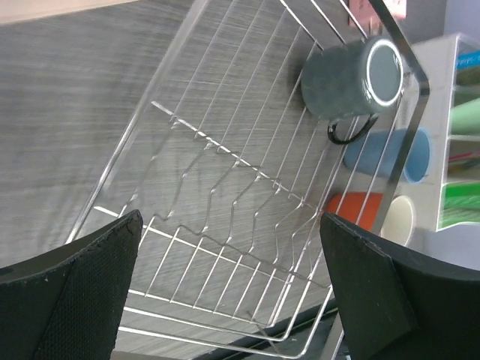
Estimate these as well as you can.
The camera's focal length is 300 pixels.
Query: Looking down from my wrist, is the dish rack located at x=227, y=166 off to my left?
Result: Yep.
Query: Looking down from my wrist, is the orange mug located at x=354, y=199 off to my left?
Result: Nope.
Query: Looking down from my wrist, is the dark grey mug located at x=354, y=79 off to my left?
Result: Nope.
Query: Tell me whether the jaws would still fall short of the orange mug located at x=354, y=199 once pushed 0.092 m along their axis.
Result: Yep.
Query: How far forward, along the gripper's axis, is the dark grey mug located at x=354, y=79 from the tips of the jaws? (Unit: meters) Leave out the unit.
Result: 0.197
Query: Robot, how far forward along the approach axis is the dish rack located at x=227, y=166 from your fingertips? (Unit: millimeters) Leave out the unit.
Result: 160
